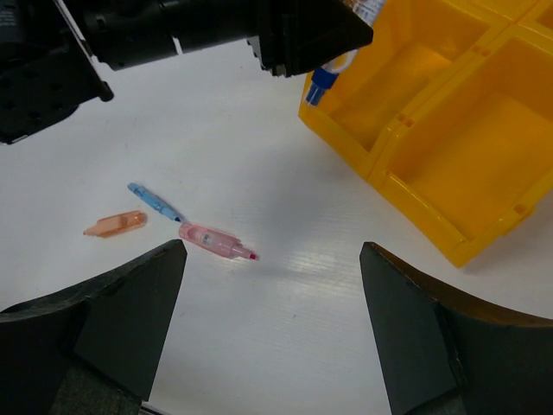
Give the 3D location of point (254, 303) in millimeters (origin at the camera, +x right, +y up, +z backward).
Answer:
(-34, -111, -386)

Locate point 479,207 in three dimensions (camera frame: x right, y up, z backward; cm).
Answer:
(19.0, -0.3, -32.7)

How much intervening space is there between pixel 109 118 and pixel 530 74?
23.20 inches

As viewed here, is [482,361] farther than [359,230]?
No

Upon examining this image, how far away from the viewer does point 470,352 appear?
61 millimetres

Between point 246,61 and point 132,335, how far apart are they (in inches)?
18.45

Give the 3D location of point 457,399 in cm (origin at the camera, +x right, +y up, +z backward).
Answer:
(3.6, -4.1, -7.0)

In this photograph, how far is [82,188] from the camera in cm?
55.0

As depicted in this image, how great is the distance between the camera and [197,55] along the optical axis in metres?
0.540

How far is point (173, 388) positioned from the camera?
394 mm

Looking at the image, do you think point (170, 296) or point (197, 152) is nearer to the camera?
point (170, 296)

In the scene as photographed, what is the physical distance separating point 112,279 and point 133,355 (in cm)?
2.5

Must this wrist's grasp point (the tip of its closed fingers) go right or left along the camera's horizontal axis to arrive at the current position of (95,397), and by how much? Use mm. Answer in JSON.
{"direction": "left", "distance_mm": 41}

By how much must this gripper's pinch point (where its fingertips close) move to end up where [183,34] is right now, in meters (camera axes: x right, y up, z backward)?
(-0.059, 0.130, -0.068)

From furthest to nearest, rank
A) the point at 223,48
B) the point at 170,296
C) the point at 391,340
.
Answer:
1. the point at 223,48
2. the point at 170,296
3. the point at 391,340

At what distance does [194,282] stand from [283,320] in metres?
0.127

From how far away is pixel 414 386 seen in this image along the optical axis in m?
0.088

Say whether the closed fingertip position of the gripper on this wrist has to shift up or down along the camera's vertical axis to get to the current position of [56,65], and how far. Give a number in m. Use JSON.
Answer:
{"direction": "up", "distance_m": 0.099}

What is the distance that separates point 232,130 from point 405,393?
1.376 ft

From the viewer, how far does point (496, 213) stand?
321mm

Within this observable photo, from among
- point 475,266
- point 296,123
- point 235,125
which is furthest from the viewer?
point 235,125

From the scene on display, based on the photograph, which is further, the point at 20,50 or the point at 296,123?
the point at 296,123

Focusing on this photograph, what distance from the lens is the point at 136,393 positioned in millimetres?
103

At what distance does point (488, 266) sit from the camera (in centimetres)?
31.2

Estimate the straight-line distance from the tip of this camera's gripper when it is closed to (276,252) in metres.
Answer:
0.248

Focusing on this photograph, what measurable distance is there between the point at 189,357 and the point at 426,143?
13.95 inches

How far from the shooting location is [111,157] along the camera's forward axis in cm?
54.5
